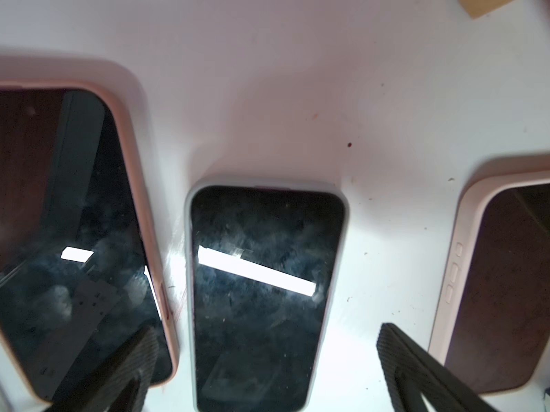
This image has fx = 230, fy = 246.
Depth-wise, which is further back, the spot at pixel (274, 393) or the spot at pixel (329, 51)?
The spot at pixel (274, 393).
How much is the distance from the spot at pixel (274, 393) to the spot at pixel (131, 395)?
10.5 cm.
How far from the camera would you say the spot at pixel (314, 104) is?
10.5 cm.
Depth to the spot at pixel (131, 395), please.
7.9 cm.
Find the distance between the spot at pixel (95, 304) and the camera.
11.1 cm.
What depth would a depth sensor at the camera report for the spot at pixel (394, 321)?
15.6 cm.
